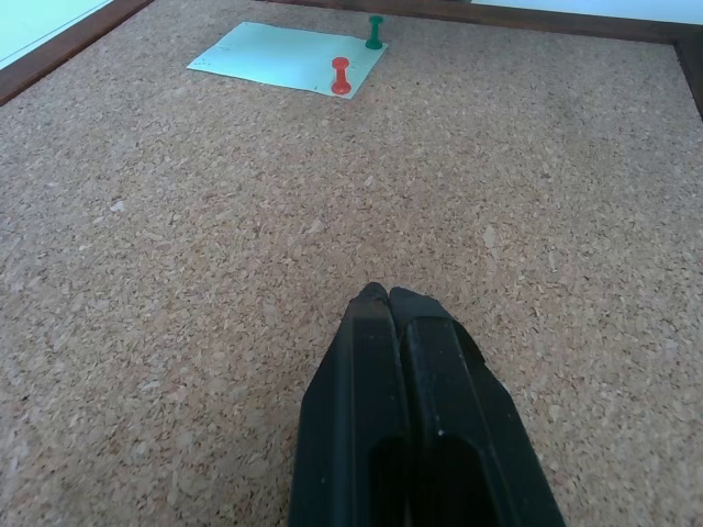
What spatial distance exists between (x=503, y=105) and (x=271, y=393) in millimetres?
137

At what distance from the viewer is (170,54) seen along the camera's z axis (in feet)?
0.635

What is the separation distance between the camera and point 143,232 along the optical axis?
12.5 centimetres

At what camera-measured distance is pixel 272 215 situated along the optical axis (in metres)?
0.128

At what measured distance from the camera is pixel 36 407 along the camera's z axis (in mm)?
93

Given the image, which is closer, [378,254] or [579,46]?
[378,254]

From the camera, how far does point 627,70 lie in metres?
0.182

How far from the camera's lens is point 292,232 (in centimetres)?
12.4

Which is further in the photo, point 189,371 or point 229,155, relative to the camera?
point 229,155

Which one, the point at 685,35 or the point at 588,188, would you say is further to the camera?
the point at 685,35

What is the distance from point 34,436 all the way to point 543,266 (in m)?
0.126

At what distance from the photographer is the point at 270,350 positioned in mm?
101

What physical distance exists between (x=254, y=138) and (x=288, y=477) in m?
0.112

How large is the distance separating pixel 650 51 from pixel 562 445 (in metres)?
0.194

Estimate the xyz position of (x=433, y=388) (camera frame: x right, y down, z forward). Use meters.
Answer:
(0.012, 0.017, 0.061)

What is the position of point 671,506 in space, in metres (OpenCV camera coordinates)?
(0.060, 0.045, 0.081)

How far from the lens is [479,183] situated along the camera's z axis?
13.7 cm
